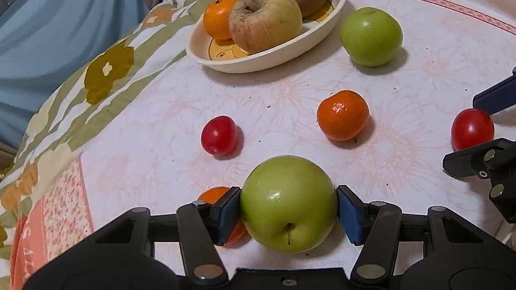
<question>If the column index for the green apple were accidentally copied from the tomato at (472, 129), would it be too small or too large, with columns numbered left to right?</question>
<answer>Too large.</answer>
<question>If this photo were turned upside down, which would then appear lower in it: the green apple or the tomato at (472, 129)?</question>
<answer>The tomato.</answer>
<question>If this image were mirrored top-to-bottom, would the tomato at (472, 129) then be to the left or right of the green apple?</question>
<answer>Right.</answer>
